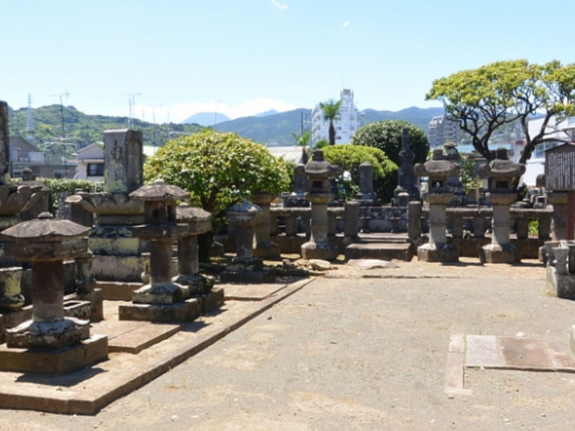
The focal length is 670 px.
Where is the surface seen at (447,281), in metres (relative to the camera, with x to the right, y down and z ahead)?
(3.06, 1.27, 12.64)

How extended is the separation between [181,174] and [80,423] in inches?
324

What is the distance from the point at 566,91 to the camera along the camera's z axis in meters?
28.9

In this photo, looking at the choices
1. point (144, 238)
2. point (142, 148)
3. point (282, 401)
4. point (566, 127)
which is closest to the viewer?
point (282, 401)

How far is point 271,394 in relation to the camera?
598 cm

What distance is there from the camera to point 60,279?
21.9ft

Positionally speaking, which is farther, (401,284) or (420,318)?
(401,284)

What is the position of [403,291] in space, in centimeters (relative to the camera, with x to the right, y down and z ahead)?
(204, 133, 1164)

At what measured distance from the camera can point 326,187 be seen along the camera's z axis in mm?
16710

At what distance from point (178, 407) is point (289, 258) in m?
11.2

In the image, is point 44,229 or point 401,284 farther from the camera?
point 401,284

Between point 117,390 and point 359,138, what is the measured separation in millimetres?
36156

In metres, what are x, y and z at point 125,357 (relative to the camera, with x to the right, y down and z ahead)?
(-1.70, 1.50, 7.10)

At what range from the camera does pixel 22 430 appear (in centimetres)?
519

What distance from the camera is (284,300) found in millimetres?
10900

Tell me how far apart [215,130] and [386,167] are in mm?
20173

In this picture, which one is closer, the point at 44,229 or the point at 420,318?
the point at 44,229

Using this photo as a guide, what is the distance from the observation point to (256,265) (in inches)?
508

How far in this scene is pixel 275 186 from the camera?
46.8 feet

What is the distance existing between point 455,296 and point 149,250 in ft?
16.5

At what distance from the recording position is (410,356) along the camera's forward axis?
7.23 metres

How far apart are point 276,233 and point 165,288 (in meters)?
9.17

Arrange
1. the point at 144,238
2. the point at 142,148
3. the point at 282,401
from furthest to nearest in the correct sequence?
the point at 142,148, the point at 144,238, the point at 282,401
